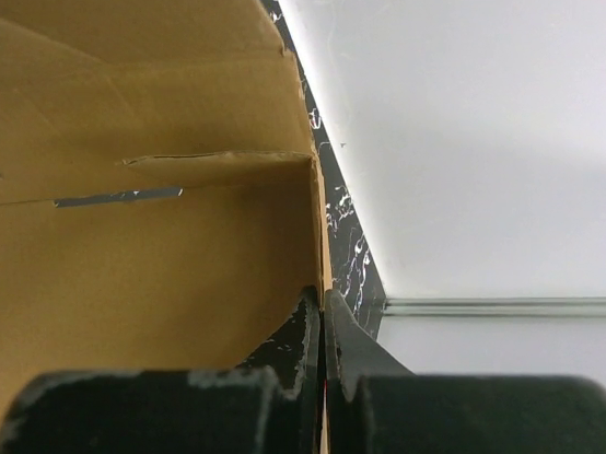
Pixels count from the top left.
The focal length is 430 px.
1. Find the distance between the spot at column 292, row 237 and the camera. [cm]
The depth is 16.8 cm.
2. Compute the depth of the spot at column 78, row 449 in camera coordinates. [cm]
It's about 3.1 cm away.
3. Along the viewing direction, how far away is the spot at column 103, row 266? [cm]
Looks like 18.1 cm.
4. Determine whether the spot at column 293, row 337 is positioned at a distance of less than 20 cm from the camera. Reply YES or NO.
YES
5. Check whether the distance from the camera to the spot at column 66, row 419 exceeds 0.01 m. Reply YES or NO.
YES
